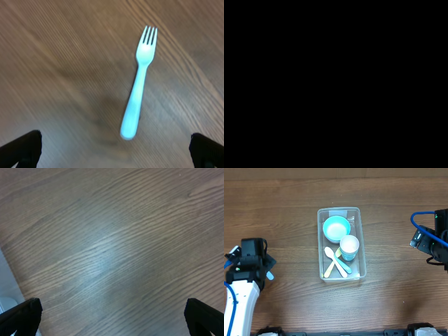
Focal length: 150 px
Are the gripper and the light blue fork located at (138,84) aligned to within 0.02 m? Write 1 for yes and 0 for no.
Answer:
0
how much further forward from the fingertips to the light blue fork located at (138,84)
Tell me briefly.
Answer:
0.119 m in the pointing direction.
